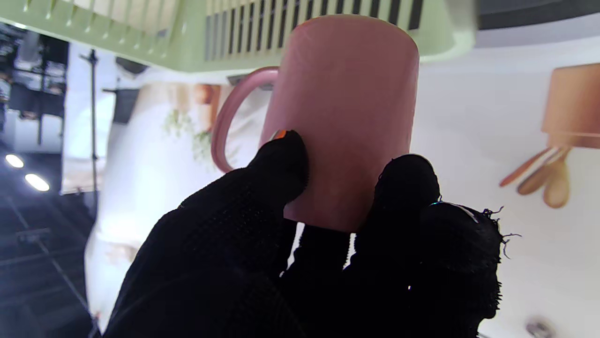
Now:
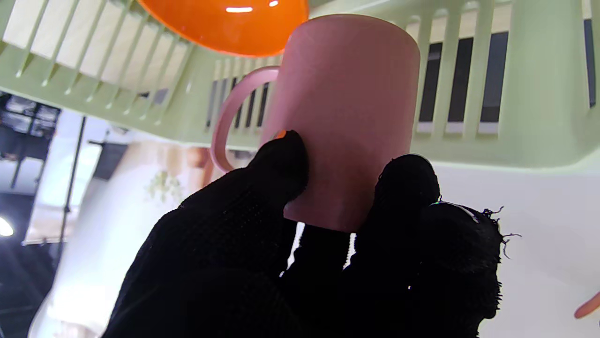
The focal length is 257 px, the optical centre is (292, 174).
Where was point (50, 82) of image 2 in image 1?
[71, 21]
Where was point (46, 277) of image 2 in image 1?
[86, 223]
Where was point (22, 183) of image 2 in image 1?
[47, 140]
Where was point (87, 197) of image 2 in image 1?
[111, 142]
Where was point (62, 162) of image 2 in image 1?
[80, 116]
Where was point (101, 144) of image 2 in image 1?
[114, 91]
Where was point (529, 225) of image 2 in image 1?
[474, 120]
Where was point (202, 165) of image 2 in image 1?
[209, 101]
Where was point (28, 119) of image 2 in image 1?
[38, 76]
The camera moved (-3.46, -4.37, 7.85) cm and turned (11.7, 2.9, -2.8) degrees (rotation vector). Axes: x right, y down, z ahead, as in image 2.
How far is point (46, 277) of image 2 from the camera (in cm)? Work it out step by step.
In image 1: (86, 223)
Lens distortion: small
Without the rotation = (86, 223) rotated by (-11.7, -2.9, 2.8) degrees = (46, 272)
Disparity in y = 272 − 277 = -5 px, too small to triangulate
Depth ≈ 321.3 cm
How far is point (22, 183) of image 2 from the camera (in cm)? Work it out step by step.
In image 1: (47, 140)
Lens distortion: small
Without the rotation = (47, 140) rotated by (-11.7, -2.9, 2.8) degrees = (25, 180)
Disparity in x = 25 − 22 = 3 px, too small to triangulate
Depth ≈ 254.7 cm
